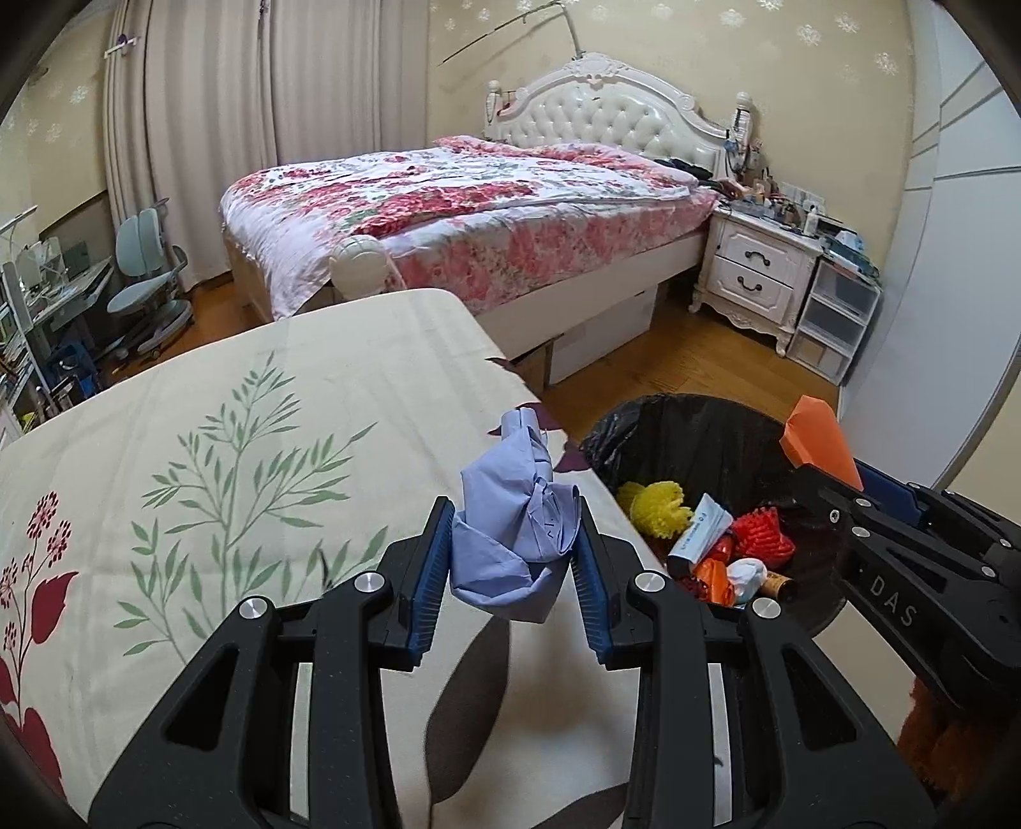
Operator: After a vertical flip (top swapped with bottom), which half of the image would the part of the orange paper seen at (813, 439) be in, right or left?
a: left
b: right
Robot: b: right
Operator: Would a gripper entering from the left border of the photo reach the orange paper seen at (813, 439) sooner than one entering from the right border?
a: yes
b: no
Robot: b: no
